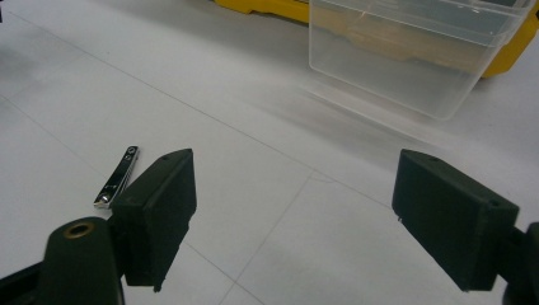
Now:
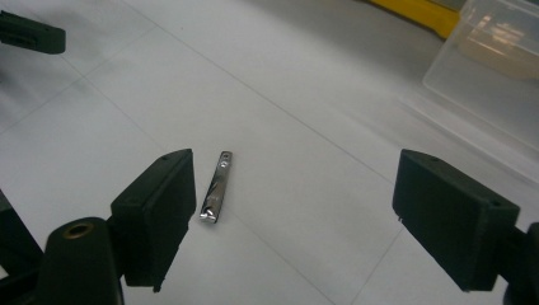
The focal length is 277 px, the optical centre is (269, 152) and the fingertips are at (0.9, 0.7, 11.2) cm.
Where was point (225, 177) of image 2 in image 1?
[128, 168]
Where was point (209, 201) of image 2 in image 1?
[106, 189]
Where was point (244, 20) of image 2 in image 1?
[165, 41]
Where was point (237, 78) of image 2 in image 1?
[153, 86]
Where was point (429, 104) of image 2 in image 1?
[325, 88]
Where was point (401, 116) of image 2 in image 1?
[301, 101]
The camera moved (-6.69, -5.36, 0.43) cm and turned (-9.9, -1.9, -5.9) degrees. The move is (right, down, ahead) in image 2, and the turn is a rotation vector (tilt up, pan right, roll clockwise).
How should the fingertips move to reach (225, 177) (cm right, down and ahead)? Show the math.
In image 1: (128, 168)
Lens distortion: small
With the camera's turn undone = (128, 168) rotated by (9.9, 1.9, 5.9) degrees = (140, 106)
Shift in x = 140 - 225 = -85 px
Pixels from centre = 140 - 269 = -129 px
Depth = (focal length × move right - pixels from centre × move ahead) / shift = (277 × (-6.69) - (-129) × 0.43) / (-85) = (-1853.13 - (-55.47)) / (-85) = -1797.66 / (-85) = 21.1 cm
Right of the camera = (x - centre x) × depth / focal length = (225 - 269) × 21.1 / 277 = -3.4 cm
Down from the camera = (y - centre y) × depth / focal length = (177 - 152) × 21.1 / 277 = 1.9 cm
From the fingertips = (right, down, depth) - fingertips = (-3.4, 1.9, 21.1) - (0.9, 0.7, 11.2) = (-4.3, 1.2, 9.9) cm
Between the fingers? no
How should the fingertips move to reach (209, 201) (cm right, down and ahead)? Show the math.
In image 1: (106, 189)
Lens distortion: small
With the camera's turn undone = (106, 189) rotated by (9.9, 1.9, 5.9) degrees = (118, 125)
Shift in x = 118 - 209 = -91 px
Pixels from centre = 118 - 269 = -151 px
Depth = (focal length × move right - pixels from centre × move ahead) / shift = (277 × (-6.69) - (-151) × 0.43) / (-91) = (-1853.13 - (-64.93)) / (-91) = -1788.2 / (-91) = 19.7 cm
Right of the camera = (x - centre x) × depth / focal length = (209 - 269) × 19.7 / 277 = -4.3 cm
Down from the camera = (y - centre y) × depth / focal length = (201 - 152) × 19.7 / 277 = 3.5 cm
From the fingertips = (right, down, depth) - fingertips = (-4.3, 3.5, 19.7) - (0.9, 0.7, 11.2) = (-5.2, 2.8, 8.5) cm
Between the fingers? no
